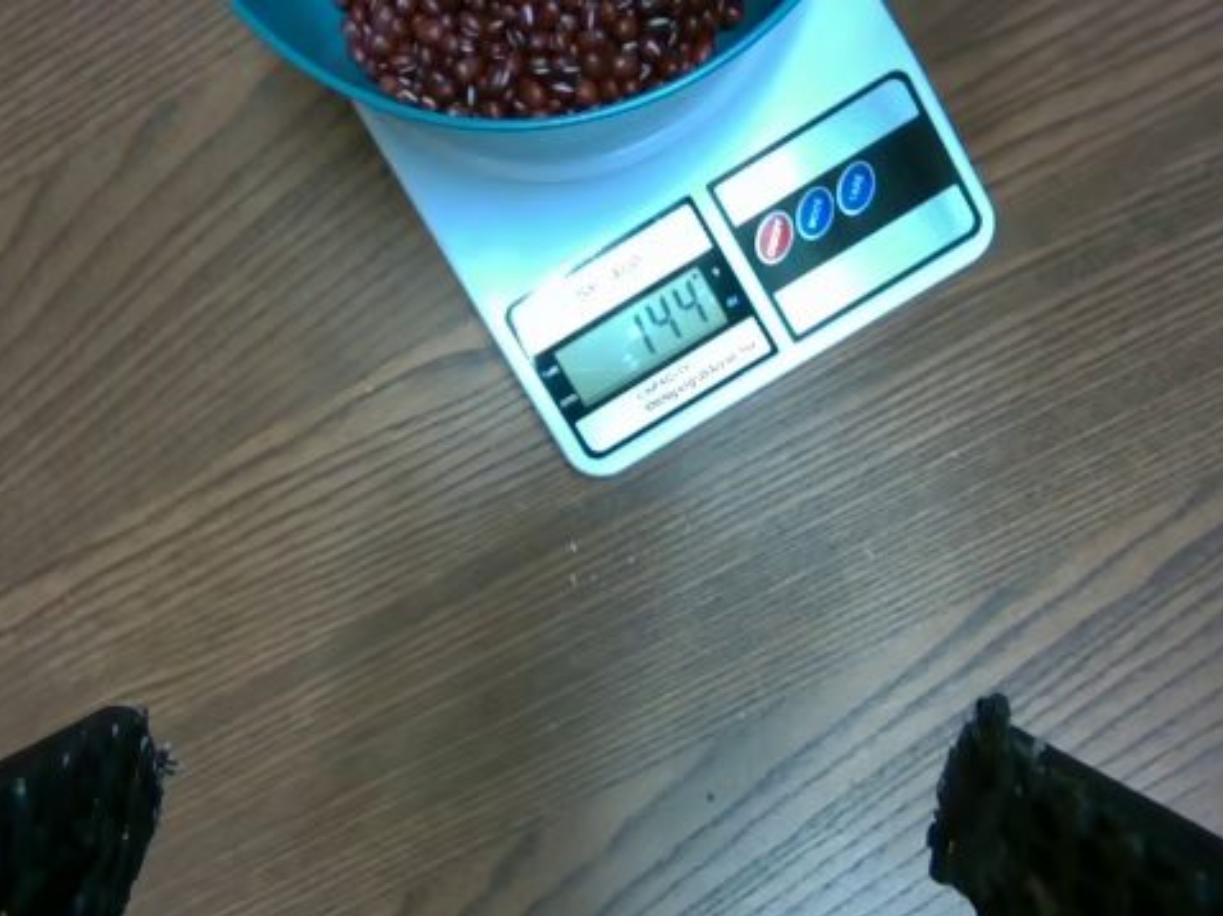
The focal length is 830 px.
How wide does the display located at 648,333 measure, in cm?
2.1 centimeters.
How much does the display located at 648,333 measure along its longest side, in cm?
5.2 centimeters.
